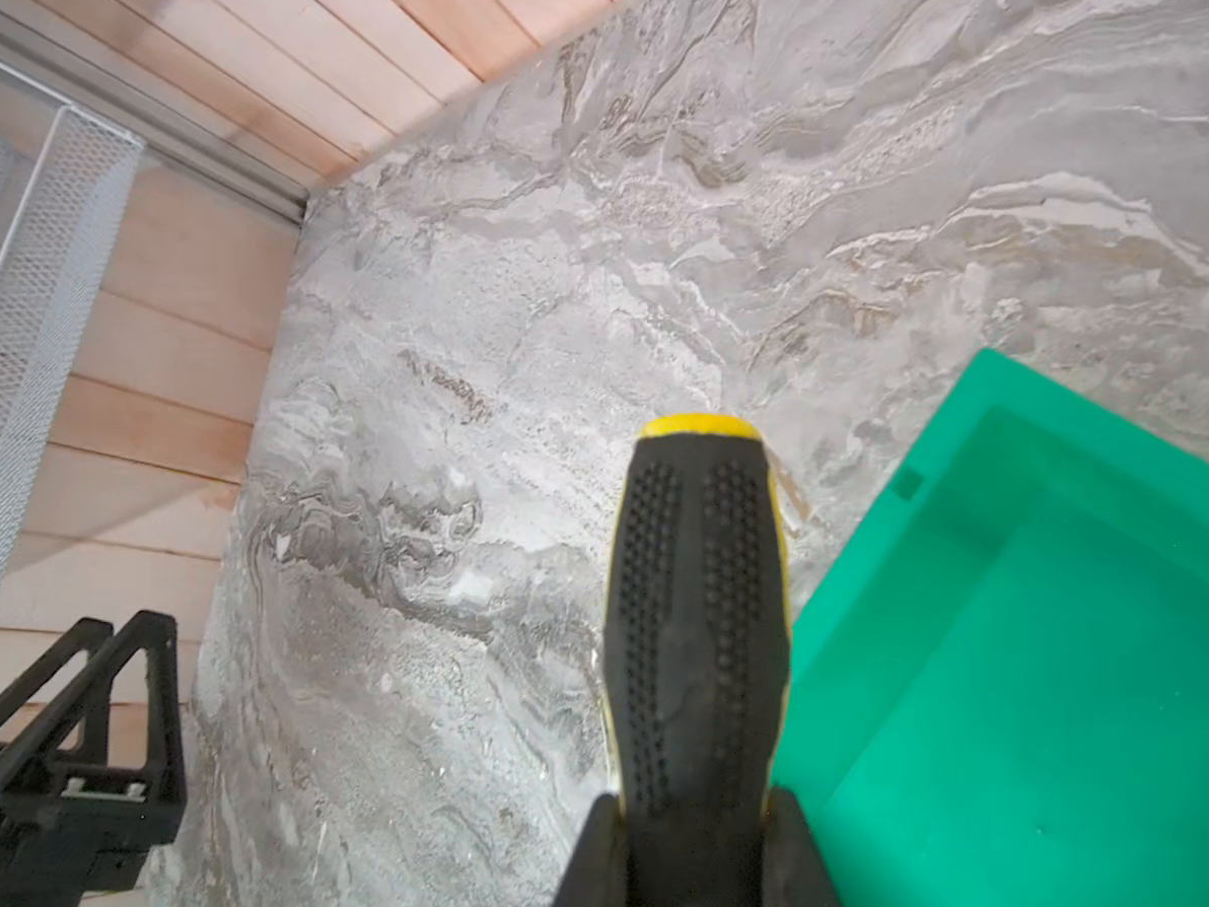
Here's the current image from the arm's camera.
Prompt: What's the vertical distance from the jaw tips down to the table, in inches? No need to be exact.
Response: 6 inches

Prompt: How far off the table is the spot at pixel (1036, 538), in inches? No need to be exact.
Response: 0 inches

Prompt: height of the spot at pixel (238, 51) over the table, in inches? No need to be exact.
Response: 4 inches

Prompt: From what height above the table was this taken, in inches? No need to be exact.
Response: 9 inches

